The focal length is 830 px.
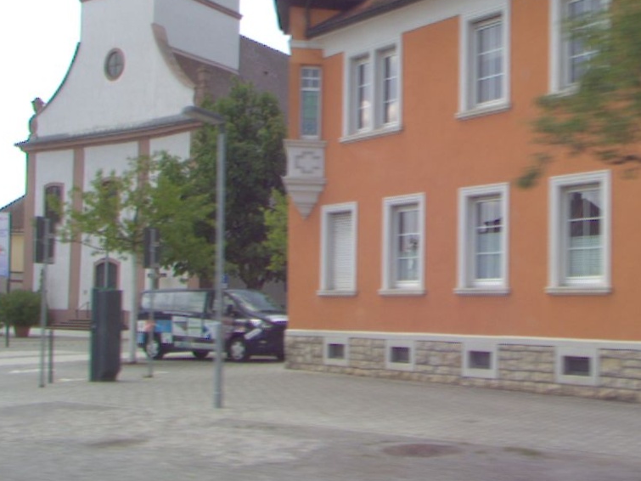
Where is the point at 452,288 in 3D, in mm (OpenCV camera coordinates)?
(2625, 909, 16280)

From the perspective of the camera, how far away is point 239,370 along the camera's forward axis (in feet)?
65.3

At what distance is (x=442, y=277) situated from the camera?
649 inches

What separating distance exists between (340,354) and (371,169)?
4081 mm

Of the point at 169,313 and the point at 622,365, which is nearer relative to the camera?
the point at 622,365

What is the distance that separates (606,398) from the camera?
1325cm

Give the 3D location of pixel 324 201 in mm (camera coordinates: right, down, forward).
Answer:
(156, -851, 19634)

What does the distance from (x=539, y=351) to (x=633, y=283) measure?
86.5 inches

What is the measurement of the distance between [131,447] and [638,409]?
760 cm

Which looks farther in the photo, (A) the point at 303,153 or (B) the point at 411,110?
(A) the point at 303,153

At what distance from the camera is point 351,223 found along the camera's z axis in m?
19.1

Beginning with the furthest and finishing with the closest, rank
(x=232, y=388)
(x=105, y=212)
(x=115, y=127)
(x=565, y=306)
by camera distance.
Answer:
(x=115, y=127) → (x=105, y=212) → (x=232, y=388) → (x=565, y=306)

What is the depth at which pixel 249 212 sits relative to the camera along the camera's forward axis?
1652 inches

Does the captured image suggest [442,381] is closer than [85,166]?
Yes

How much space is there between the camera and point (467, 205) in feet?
53.1

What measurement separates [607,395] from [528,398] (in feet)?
4.33

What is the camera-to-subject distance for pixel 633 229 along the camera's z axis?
1317 centimetres

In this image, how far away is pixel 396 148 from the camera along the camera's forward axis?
1780cm

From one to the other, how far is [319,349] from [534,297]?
6.18 meters

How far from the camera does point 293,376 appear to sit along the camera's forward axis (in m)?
18.0

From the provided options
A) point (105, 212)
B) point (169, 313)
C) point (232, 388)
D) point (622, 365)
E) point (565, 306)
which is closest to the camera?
point (622, 365)

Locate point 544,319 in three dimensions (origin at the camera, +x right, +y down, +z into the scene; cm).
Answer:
(400, 135, 1444)

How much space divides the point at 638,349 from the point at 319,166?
922 cm
